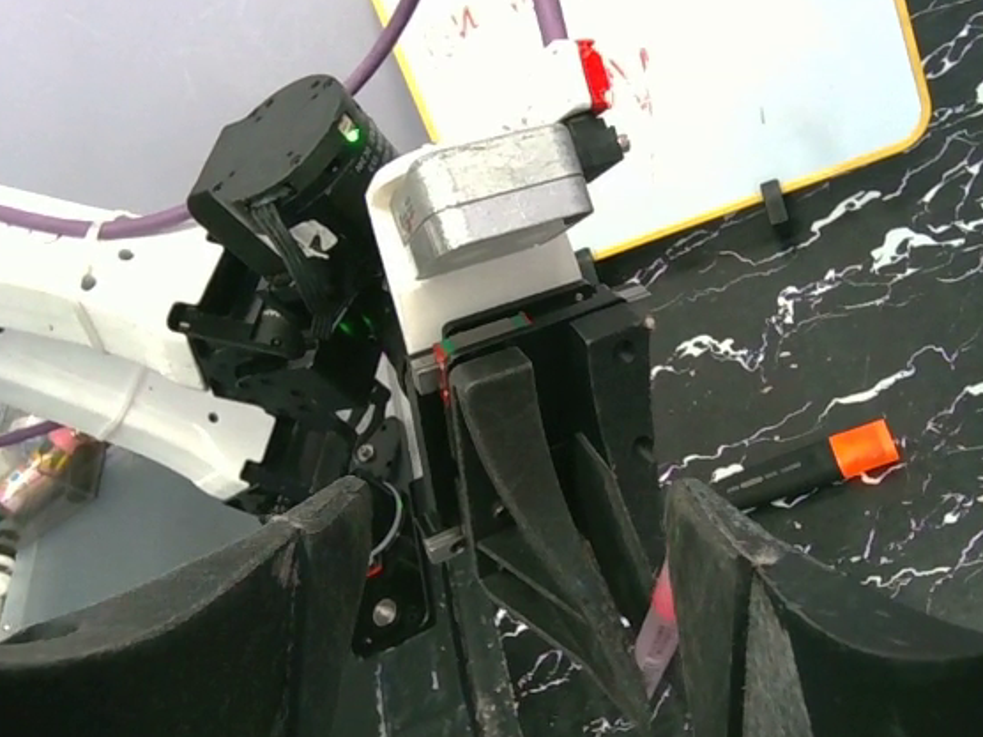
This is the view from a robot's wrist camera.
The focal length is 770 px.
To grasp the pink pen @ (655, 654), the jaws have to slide right.
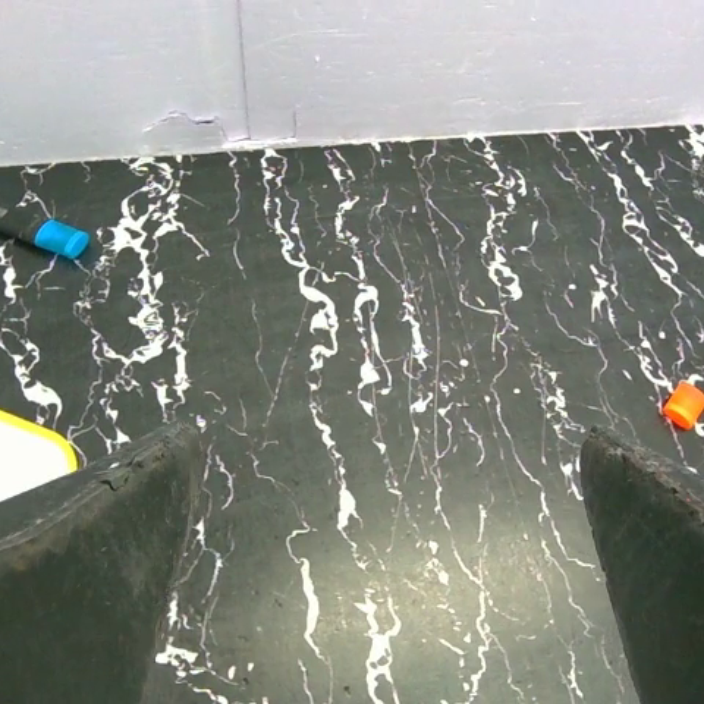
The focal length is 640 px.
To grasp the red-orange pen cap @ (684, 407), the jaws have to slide right.
